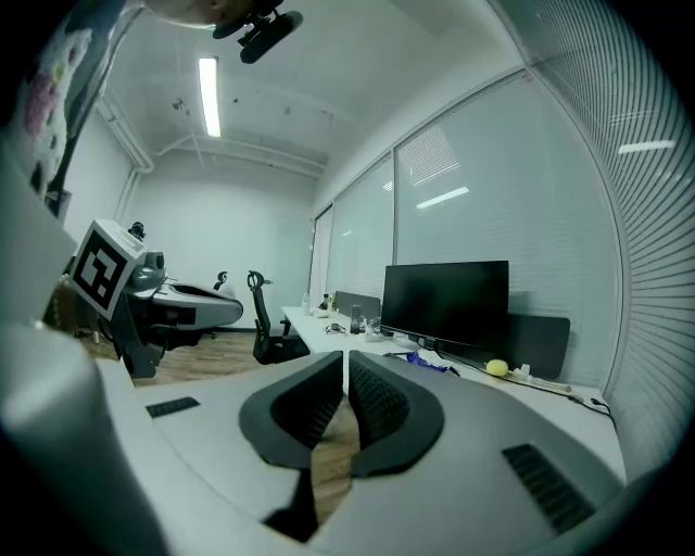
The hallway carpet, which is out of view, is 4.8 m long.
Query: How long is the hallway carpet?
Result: The hallway carpet is 4.8 m long.
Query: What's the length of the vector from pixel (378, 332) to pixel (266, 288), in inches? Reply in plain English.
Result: The estimated distance from pixel (266, 288) to pixel (378, 332) is 97.2 inches.
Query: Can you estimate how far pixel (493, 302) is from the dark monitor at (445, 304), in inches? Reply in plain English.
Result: Straight-line distance, the dark monitor at (445, 304) to pixel (493, 302): 8.0 inches.
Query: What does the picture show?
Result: A fisheye view past a gripper shows an office with a white desk holding a black monitor and small items, an office chair, and a device with a black-and-white square marker on the left.
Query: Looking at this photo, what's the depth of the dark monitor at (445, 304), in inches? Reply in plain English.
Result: In camera coordinates, the dark monitor at (445, 304) has a depth of 26.4 inches.
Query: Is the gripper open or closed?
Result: The gripper looks slightly open, with a narrow gap between its fingers.
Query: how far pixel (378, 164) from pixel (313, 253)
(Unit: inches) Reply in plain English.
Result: Pixel (378, 164) and pixel (313, 253) sit about 80.8 inches from each other.
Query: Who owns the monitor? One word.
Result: Unknown
